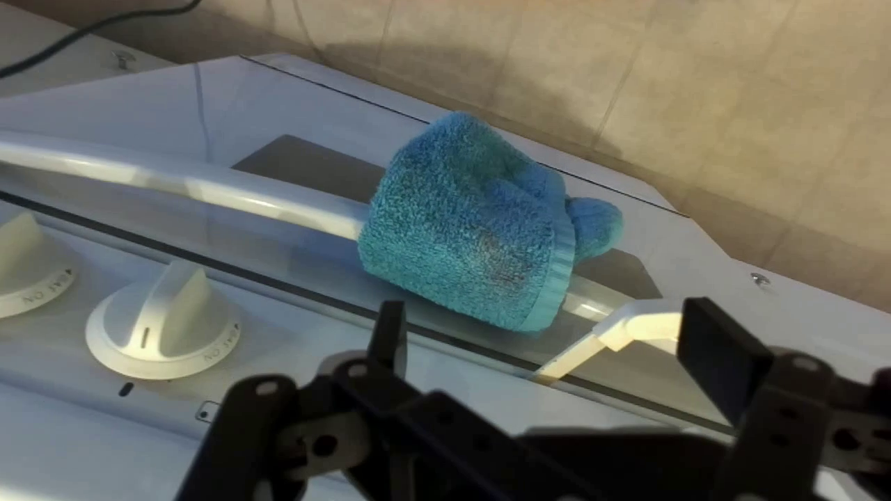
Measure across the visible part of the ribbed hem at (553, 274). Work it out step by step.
True size ≈ 6.6 cm
Endpoints: (534, 331), (571, 223)
Apparent size = √((571 - 534)² + (331 - 223)²) = 114 px
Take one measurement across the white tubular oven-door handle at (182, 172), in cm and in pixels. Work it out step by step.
True size ≈ 2.0 cm
Endpoints: (177, 195), (185, 160)
Apparent size = √((185 - 177)² + (195 - 160)²) = 36 px
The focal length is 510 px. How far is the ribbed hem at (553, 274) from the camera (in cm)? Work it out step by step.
Depth = focal length · true size / apparent size = 510 · 6.6 / 114 = 29.5 cm
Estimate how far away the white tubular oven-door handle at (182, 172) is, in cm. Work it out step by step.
Depth = focal length · true size / apparent size = 510 · 2.0 / 36 = 28.3 cm
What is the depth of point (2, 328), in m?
0.20
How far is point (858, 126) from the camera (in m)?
0.94
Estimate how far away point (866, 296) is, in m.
1.07
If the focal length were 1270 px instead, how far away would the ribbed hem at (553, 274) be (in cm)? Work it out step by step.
Depth = focal length · true size / apparent size = 1270 · 6.6 / 114 = 73.5 cm
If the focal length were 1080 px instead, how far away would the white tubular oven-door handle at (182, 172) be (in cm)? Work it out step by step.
Depth = focal length · true size / apparent size = 1080 · 2.0 / 36 = 60.0 cm
